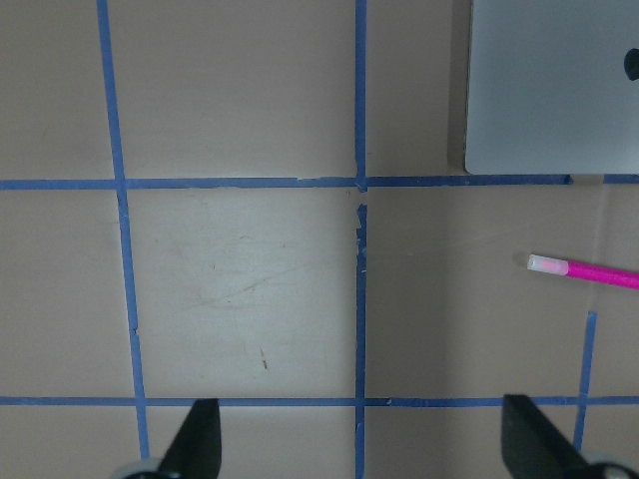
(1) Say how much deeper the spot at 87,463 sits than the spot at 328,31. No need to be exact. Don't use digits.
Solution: Four inches
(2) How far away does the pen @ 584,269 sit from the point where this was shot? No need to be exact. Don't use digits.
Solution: Eighteen inches
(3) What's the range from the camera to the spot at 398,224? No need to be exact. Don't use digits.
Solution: Nineteen inches
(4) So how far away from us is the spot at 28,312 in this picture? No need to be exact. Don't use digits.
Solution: Nineteen inches
